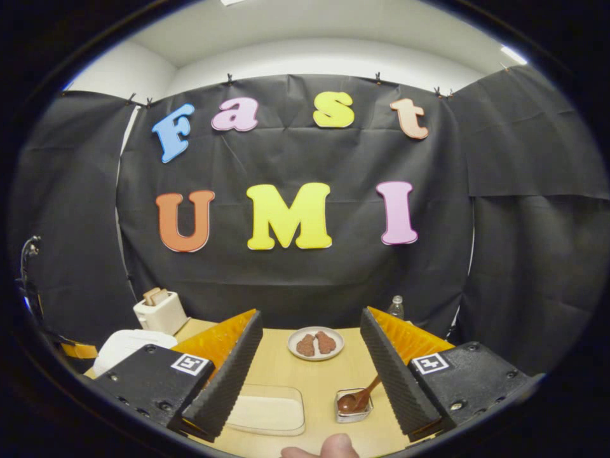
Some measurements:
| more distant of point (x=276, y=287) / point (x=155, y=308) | point (x=276, y=287) |
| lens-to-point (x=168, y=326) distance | 22.4 in |
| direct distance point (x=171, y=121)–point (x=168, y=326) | 42.1 in |
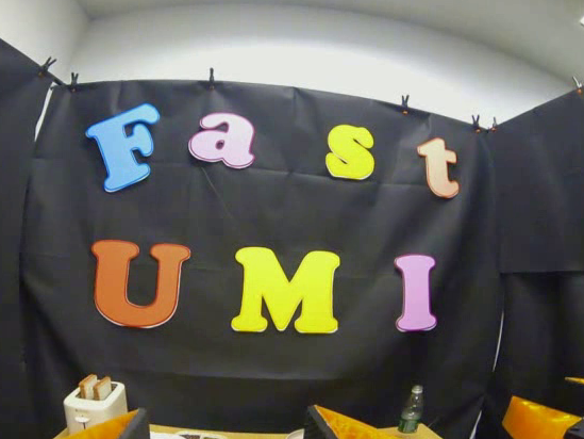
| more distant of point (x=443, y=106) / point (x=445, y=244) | point (x=443, y=106) |
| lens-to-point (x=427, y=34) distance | 60.2 in |
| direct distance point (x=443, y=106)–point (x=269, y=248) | 37.0 in |
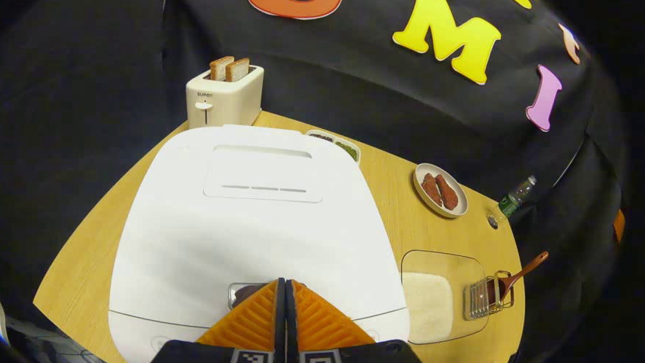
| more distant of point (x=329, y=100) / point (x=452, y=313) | point (x=329, y=100) |
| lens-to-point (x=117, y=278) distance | 3.8 in |
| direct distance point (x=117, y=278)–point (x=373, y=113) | 27.9 in |
